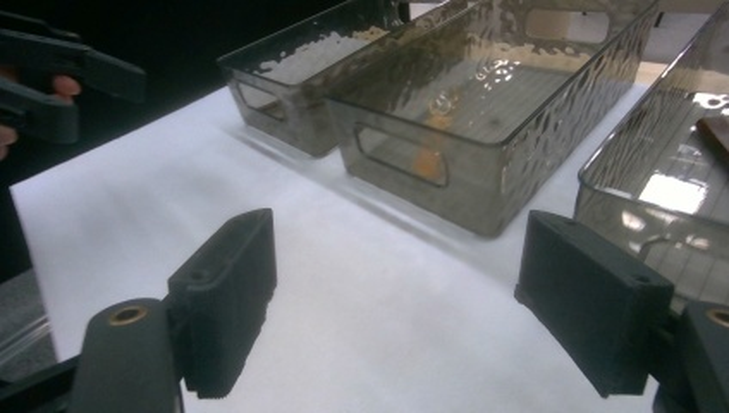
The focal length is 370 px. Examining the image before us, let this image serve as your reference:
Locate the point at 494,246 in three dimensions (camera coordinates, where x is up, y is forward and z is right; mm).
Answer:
(-26, 245, 86)

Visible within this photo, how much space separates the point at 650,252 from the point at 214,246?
17.9 cm

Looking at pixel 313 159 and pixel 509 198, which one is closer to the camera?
pixel 509 198

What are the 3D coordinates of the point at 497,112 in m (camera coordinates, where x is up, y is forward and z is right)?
(0.092, 0.359, 0.130)

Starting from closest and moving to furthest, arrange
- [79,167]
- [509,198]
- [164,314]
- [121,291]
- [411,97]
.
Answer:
[164,314] → [509,198] → [121,291] → [411,97] → [79,167]

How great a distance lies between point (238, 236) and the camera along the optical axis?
0.080 meters

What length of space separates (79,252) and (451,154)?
32.6 centimetres

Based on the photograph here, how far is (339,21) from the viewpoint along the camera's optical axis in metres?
0.494

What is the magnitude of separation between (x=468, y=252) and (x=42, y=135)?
0.843ft

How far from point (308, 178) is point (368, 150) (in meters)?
0.078

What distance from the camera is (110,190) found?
0.392m

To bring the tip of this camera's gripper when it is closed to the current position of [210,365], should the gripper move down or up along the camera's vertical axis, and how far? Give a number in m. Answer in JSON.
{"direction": "down", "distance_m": 0.020}

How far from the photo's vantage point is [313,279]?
25.4 centimetres

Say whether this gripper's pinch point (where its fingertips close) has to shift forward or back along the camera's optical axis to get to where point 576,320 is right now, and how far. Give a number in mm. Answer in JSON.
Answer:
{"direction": "back", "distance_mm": 34}

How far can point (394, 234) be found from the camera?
0.270 meters

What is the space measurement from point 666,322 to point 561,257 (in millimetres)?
21

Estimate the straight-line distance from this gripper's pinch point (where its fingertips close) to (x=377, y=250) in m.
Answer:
0.151

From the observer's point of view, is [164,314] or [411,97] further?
[411,97]

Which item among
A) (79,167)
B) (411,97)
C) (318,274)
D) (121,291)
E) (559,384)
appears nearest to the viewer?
(559,384)

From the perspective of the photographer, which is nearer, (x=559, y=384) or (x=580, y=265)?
(x=580, y=265)

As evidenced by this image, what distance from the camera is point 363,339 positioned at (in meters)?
0.214

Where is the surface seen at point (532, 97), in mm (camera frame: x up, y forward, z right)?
(110, 369, 168)

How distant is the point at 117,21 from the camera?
515 millimetres

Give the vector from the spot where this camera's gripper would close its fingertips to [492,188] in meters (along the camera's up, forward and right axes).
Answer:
(0.020, 0.107, 0.067)

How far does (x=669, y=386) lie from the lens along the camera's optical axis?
0.062 m

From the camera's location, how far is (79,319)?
0.877 ft
